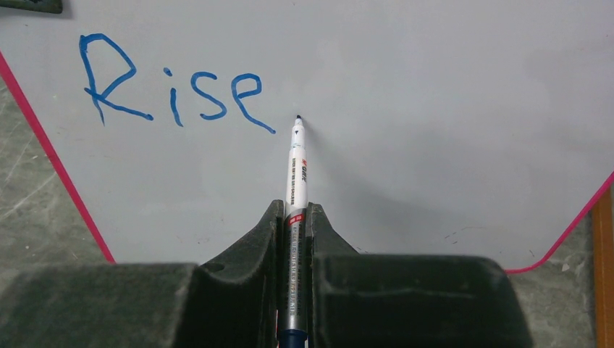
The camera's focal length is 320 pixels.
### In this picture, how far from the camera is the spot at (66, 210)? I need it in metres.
0.331

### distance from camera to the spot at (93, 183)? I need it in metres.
0.217

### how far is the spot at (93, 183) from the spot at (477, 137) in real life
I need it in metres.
0.269

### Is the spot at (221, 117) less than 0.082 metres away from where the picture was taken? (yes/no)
No

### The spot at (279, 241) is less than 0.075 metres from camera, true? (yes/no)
No

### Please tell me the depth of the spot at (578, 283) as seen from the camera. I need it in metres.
0.352

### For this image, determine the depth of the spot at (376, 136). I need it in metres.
0.212

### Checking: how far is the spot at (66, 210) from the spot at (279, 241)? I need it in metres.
0.332

